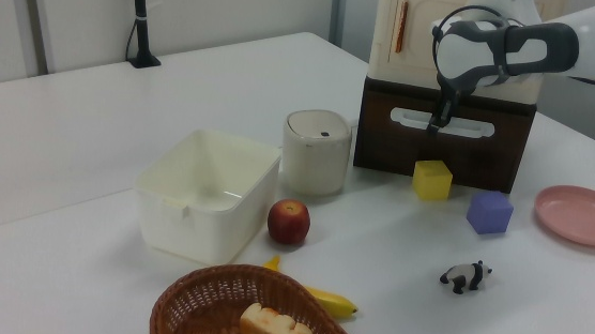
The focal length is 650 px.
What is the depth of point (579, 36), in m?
0.794
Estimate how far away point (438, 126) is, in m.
1.254
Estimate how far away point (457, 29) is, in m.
0.957
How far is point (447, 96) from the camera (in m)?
1.169
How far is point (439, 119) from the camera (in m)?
1.185
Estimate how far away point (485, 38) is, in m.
0.906
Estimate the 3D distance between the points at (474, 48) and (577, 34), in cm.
16.0
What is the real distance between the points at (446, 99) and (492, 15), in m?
0.195
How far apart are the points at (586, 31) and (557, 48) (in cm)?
3.9
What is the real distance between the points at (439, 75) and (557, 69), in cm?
36.2
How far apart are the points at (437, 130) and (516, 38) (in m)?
0.412
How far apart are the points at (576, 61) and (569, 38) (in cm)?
3.0
